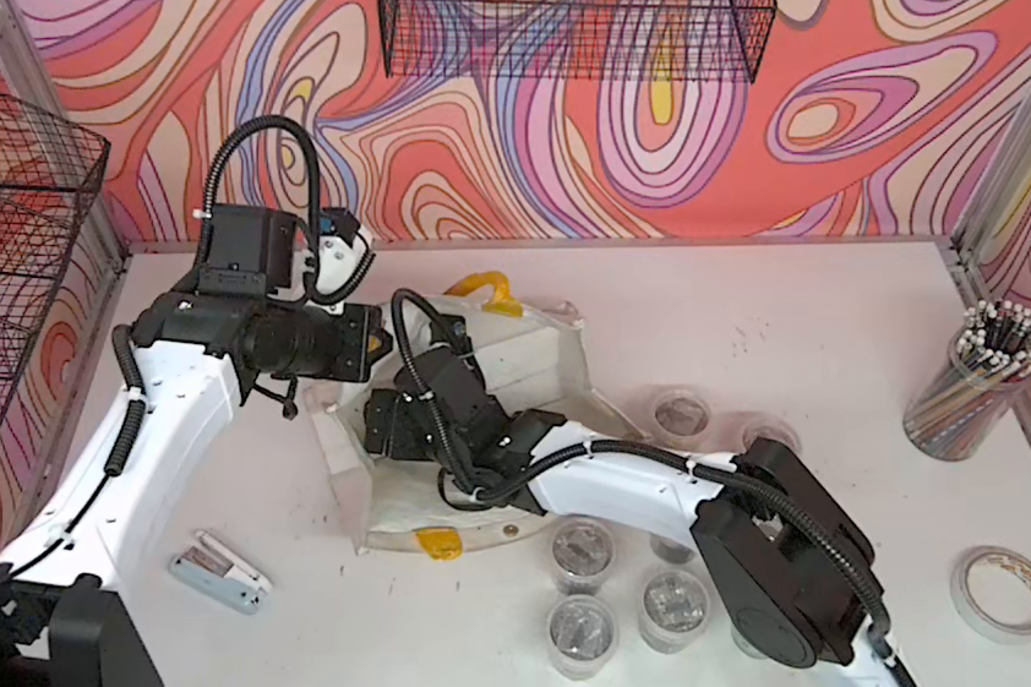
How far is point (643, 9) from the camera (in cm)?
101.7
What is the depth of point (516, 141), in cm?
114.6
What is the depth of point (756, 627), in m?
0.589
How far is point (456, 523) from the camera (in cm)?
85.2
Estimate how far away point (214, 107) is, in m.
1.092
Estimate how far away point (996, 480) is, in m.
1.001
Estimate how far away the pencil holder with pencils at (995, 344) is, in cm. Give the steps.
Edges: (963, 312), (1027, 377)
True size ≈ 8.6 cm
Apparent size = √((1027 − 963)² + (377 − 312)²) = 91 px
Focal length ≈ 900 px
Distance = focal length × true size / apparent size = 900 × 8.6 / 91 = 85.1 cm
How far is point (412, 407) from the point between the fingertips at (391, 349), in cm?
9.0
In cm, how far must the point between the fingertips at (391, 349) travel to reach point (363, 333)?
10.9
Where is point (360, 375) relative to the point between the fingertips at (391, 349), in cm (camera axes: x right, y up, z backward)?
-1.1, -1.9, 10.9
